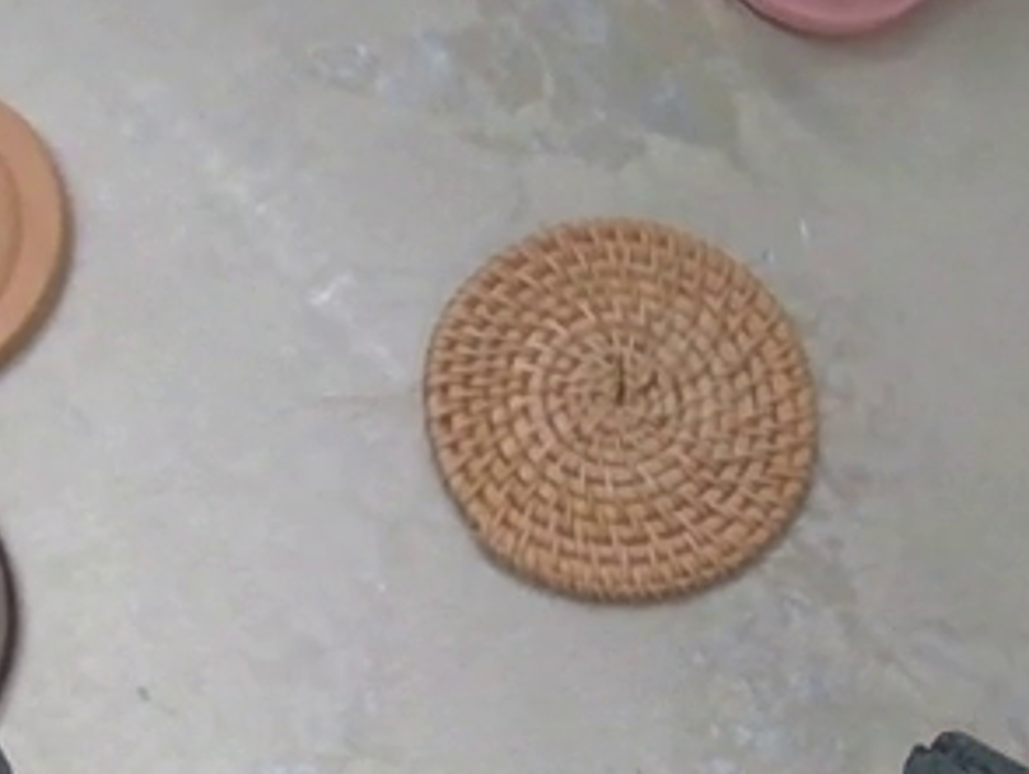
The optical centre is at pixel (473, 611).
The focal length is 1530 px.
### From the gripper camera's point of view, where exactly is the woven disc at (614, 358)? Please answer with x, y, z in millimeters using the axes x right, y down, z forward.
[35, -63, 379]

